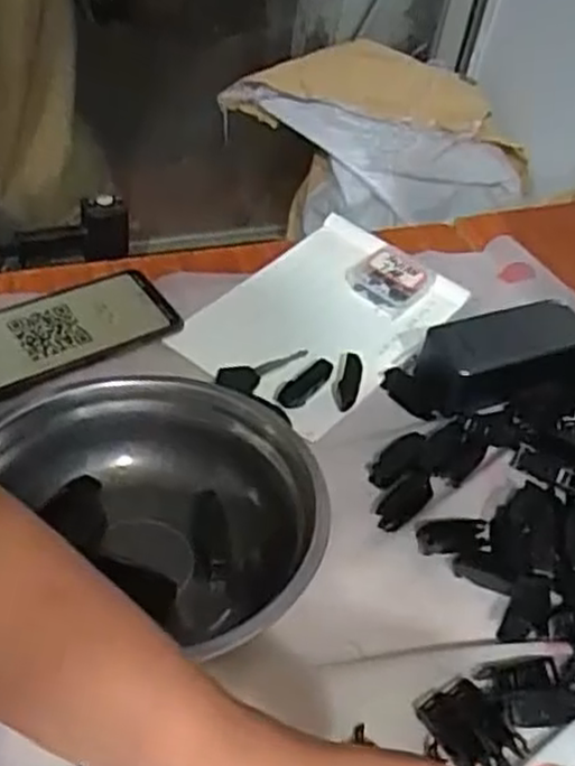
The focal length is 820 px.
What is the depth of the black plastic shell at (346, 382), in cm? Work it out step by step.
Edge pixels: (354, 353), (340, 412)
Real span ~ 4.5 cm
Span in the image = sqrt((354 - 340)**2 + (412 - 353)**2) = 61 px
Distance from the camera = focal length * real span / span in the image = 820 * 4.5 / 61 = 60.5 cm
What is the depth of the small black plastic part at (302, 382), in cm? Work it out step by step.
Edge pixels: (281, 406), (327, 360)
Real span ~ 4.8 cm
Span in the image = sqrt((327 - 281)**2 + (406 - 360)**2) = 65 px
Distance from the camera = focal length * real span / span in the image = 820 * 4.8 / 65 = 60.6 cm
